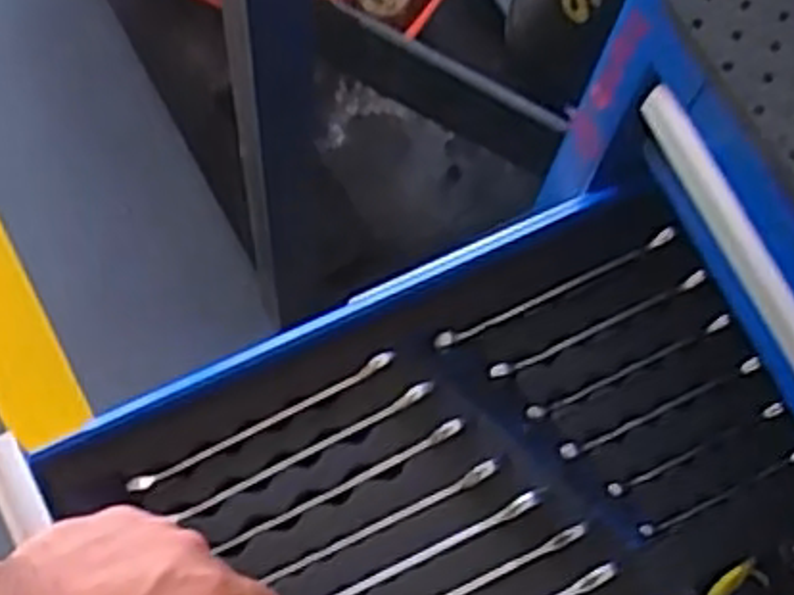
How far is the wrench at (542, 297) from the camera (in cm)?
58.3
